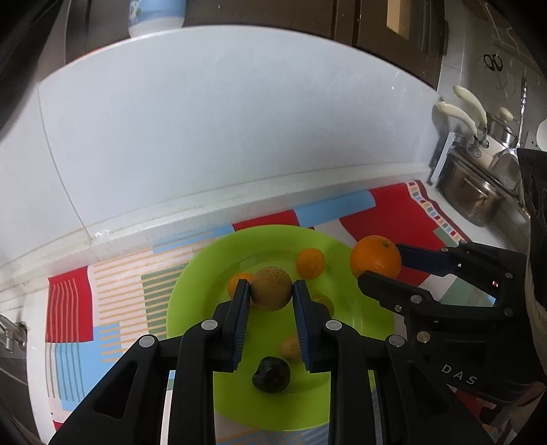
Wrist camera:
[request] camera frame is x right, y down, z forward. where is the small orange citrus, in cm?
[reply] (4.0, 3.1, 20.8)
